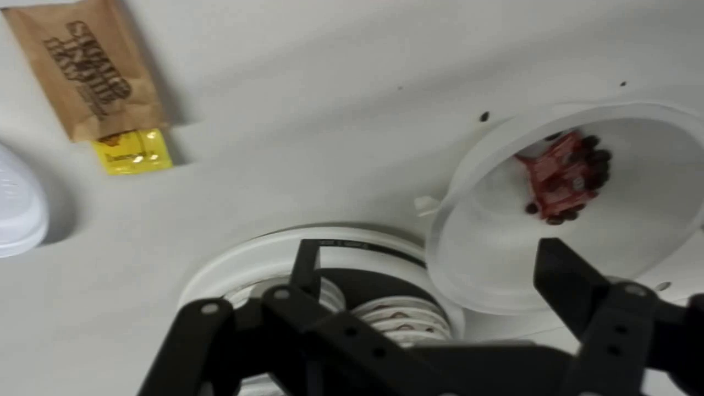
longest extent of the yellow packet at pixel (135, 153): 3.7 cm
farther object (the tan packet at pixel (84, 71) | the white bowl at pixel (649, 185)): the white bowl
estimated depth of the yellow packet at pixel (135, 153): 21.3 cm
